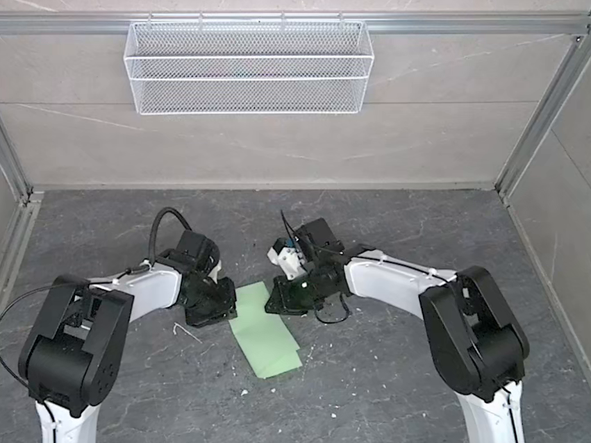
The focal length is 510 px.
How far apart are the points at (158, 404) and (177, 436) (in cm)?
6.7
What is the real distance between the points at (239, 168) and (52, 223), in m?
0.458
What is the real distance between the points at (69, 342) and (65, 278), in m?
0.073
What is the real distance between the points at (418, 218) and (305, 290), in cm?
44.2
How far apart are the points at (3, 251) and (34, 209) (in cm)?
12.3
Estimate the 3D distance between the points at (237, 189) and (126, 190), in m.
0.273
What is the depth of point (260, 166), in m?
1.237
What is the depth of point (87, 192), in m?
1.231
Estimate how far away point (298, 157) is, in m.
1.212
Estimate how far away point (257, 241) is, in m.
1.134
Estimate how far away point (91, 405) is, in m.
0.544
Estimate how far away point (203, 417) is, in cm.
88.1
